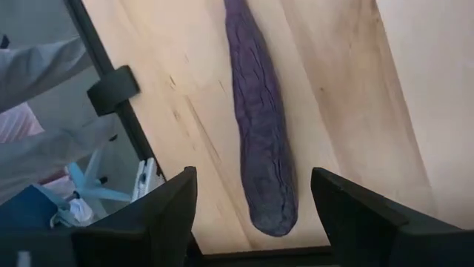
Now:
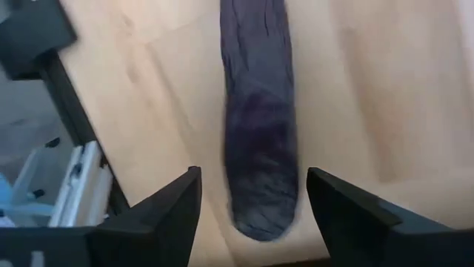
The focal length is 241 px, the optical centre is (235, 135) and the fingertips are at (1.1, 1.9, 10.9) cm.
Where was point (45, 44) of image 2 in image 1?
[120, 96]
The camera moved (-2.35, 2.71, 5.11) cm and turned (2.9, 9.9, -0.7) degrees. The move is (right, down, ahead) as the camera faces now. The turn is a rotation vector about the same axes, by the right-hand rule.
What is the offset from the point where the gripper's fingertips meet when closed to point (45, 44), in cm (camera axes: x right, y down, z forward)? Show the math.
In image 1: (120, 96)
Lens distortion: small
Corrected for the turn = (120, 96) rotated by (-2.9, -9.9, 0.7) degrees = (65, 103)
Shift in y = 103 - 44 = 59 px
Pixels from centre = 103 - 135 = -32 px
Depth = (focal length × move down - pixels from centre × move ahead) / shift = (241 × 2.71 - (-32) × 5.11) / 59 = (653.11 - (-163.52)) / 59 = 816.63 / 59 = 13.8 cm
Right of the camera = (x - centre x) × depth / focal length = (45 - 235) × 13.8 / 241 = -10.9 cm
Down from the camera = (y - centre y) × depth / focal length = (44 - 135) × 13.8 / 241 = -5.2 cm
Offset = (right, down, depth) - fingertips = (-10.9, -5.2, 13.8) - (1.1, 1.9, 10.9) = (-12.0, -7.1, 2.9) cm
Between the fingers? no
